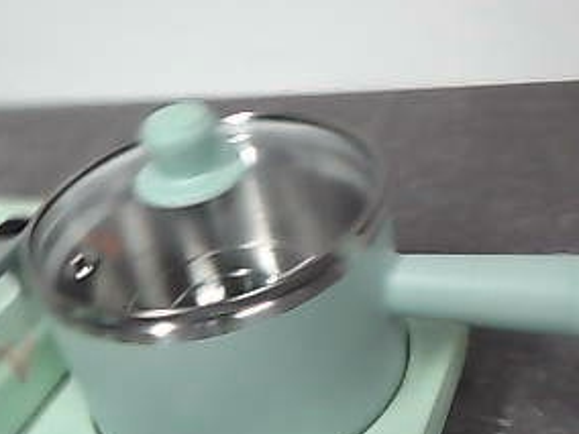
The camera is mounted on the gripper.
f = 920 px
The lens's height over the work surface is 13.2 inches.
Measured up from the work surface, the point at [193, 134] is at 7.1 inches.
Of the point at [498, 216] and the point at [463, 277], the point at [498, 216] is lower.
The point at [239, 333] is 5.2 inches above the work surface.
